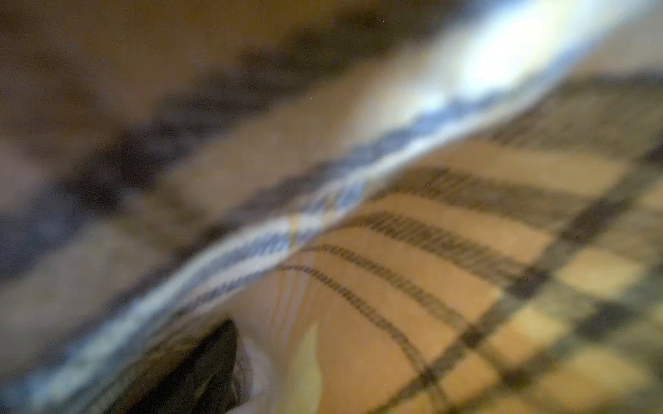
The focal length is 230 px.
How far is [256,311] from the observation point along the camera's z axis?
9.1 centimetres

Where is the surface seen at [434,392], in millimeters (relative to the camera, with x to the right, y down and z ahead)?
(29, 51, 67)

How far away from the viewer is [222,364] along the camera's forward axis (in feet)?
0.235

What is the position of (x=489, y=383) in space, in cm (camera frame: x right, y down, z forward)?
(4.2, 4.5, 6.2)

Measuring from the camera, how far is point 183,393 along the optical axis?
0.188 ft

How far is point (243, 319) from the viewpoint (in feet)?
0.289

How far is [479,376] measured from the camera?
64mm

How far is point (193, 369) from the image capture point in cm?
6.3

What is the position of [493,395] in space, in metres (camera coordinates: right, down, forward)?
(0.042, 0.047, 0.060)

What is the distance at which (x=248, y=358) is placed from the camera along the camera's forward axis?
0.089m

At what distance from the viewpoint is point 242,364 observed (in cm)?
8.5

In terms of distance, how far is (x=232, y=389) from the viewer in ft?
0.260
